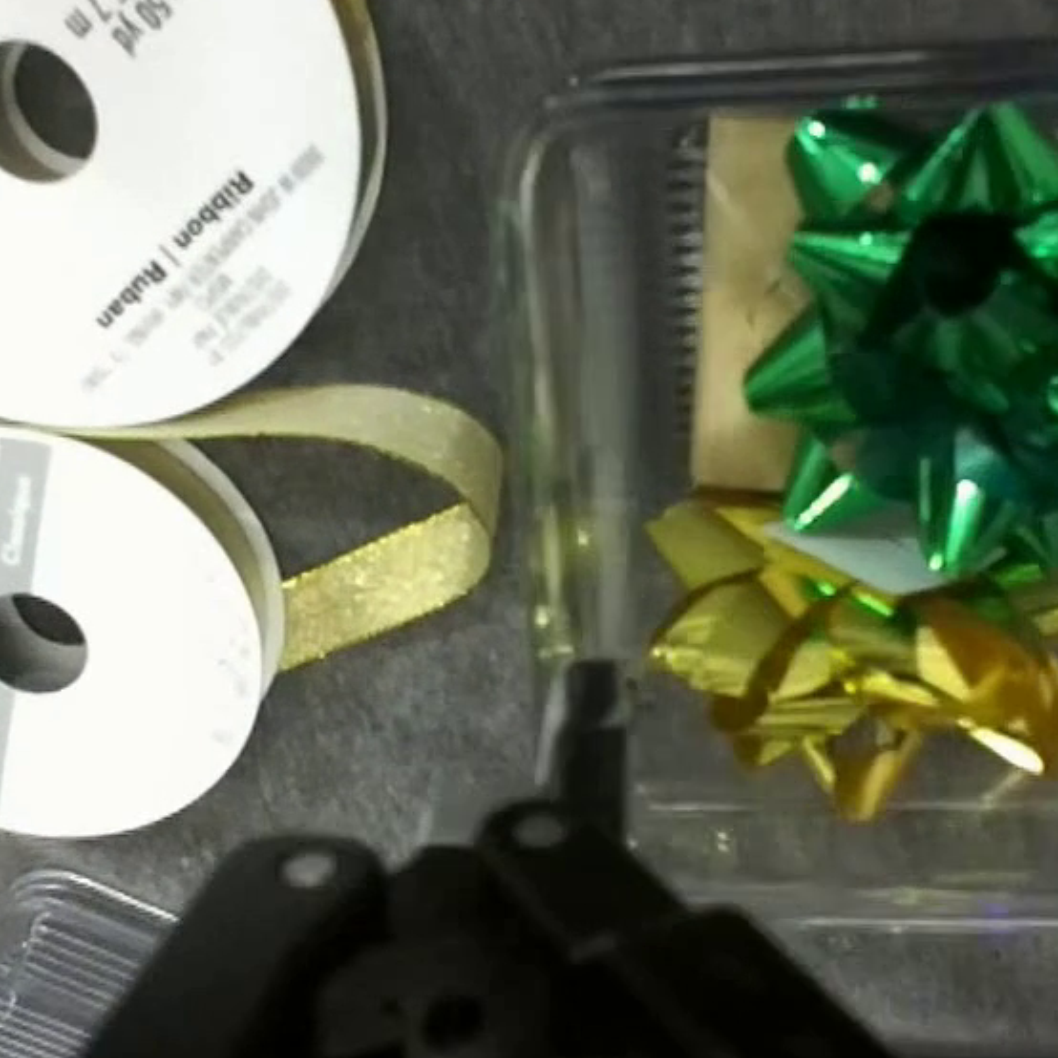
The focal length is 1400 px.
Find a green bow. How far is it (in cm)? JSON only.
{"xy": [999, 379], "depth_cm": 17.4}
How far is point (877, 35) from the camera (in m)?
0.226
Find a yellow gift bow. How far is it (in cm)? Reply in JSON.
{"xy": [846, 636], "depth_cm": 18.9}
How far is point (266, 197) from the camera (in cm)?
21.7
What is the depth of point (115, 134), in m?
0.213
